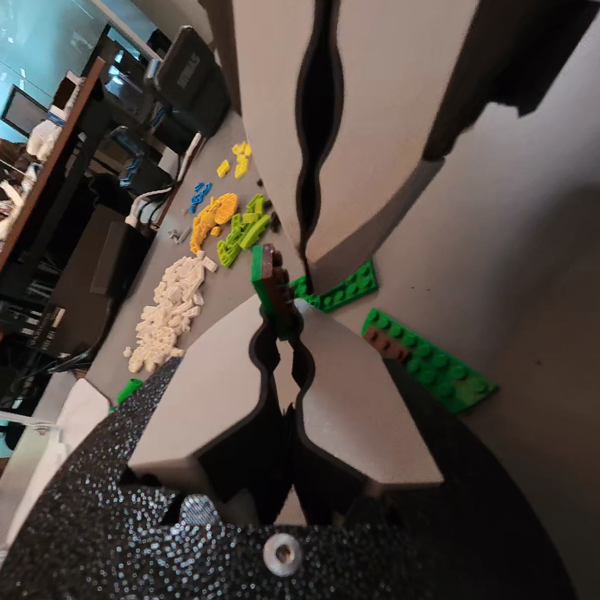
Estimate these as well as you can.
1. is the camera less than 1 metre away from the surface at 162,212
Yes
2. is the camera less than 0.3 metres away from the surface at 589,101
Yes
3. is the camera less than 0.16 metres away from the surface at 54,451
No
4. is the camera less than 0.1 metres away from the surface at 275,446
No
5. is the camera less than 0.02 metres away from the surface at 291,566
No
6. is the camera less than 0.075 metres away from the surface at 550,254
No
